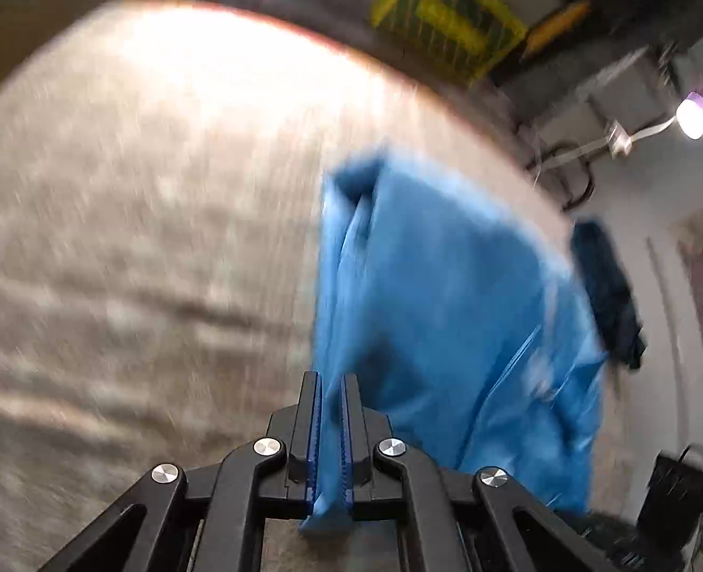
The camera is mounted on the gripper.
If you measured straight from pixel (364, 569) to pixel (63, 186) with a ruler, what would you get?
I get 11.6 in.
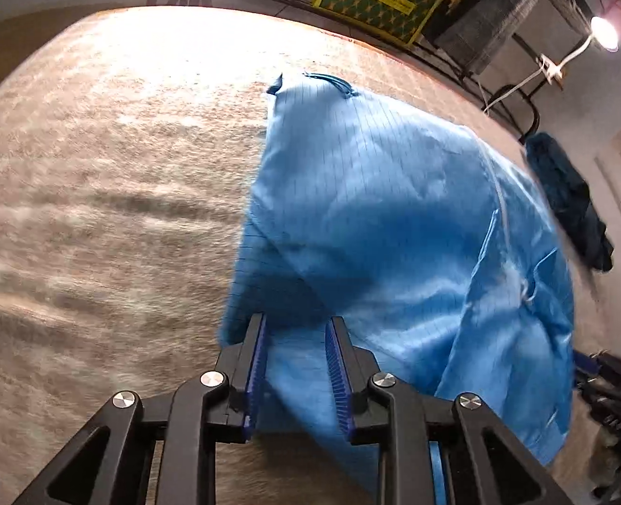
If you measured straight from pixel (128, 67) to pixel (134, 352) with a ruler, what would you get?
I get 9.5 in.
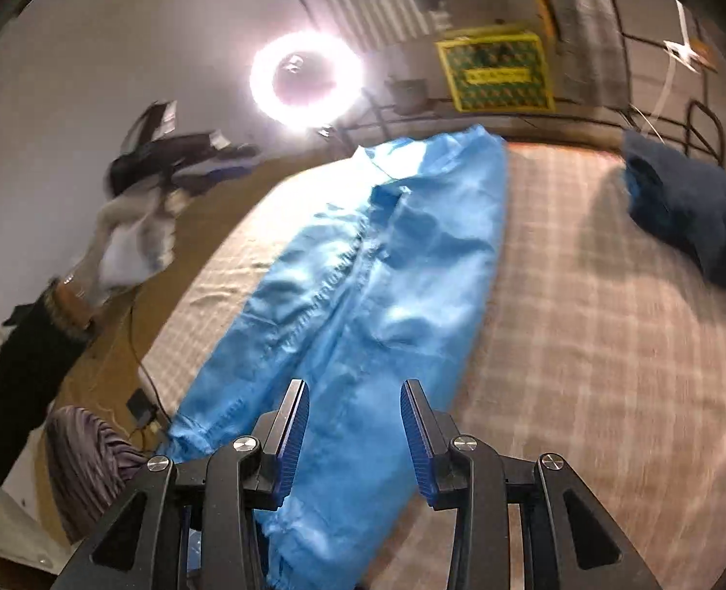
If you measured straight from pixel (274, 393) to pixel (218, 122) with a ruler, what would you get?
I get 97.3 in.
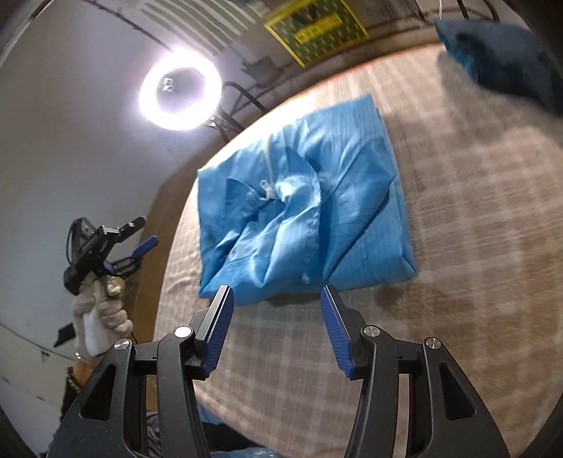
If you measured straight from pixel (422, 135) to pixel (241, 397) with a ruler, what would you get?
I get 15.1 in.
